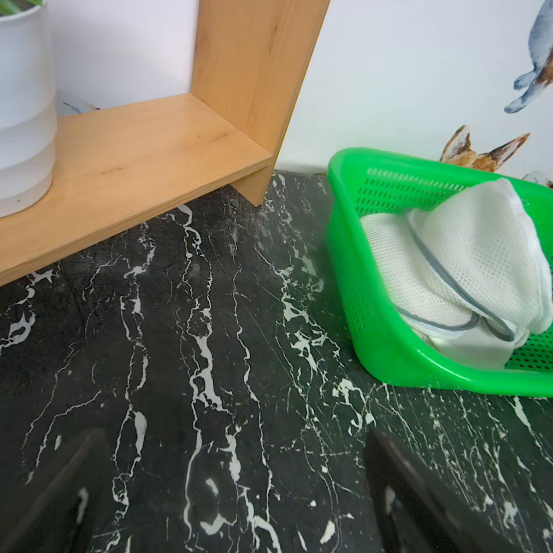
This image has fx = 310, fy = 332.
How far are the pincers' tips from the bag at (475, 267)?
30.3 centimetres

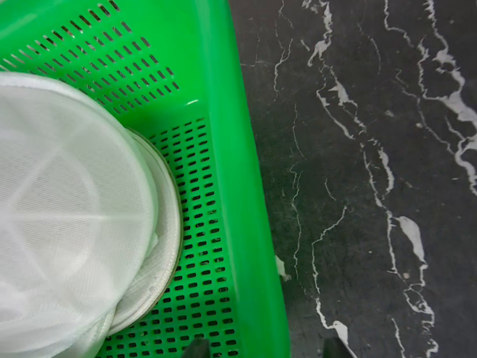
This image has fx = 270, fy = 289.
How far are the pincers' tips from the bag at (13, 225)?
16.4 centimetres

